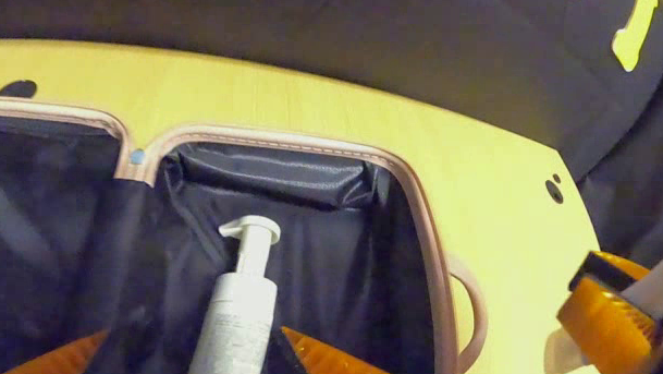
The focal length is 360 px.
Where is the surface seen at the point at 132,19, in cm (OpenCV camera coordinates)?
(-21.4, -22.7, 31.9)

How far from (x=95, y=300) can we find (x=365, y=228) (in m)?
0.234

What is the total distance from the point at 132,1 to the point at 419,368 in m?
0.469

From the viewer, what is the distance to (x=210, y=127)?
264 mm

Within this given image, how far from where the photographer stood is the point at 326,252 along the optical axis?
29.8cm

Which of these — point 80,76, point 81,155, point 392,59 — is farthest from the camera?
point 392,59

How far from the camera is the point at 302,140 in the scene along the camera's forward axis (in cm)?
29.2

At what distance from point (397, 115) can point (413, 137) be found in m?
0.046

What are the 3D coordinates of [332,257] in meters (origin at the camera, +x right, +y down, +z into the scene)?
(0.003, 0.067, 0.298)

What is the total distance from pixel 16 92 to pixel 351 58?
427mm

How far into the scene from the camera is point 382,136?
0.454m

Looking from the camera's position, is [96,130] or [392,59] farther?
[392,59]

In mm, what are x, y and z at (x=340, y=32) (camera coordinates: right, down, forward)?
(23, -201, 381)

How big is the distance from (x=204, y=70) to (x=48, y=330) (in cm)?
38.6

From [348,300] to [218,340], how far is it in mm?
119

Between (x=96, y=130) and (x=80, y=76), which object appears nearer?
(x=96, y=130)

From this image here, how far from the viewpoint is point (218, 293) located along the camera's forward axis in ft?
0.725

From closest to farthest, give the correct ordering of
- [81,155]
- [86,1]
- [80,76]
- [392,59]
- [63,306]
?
[63,306]
[81,155]
[86,1]
[80,76]
[392,59]

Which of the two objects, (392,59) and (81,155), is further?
(392,59)

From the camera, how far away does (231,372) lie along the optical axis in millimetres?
181

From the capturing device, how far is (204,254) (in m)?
0.256

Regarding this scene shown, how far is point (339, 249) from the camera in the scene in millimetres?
304

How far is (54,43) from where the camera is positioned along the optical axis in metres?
0.348
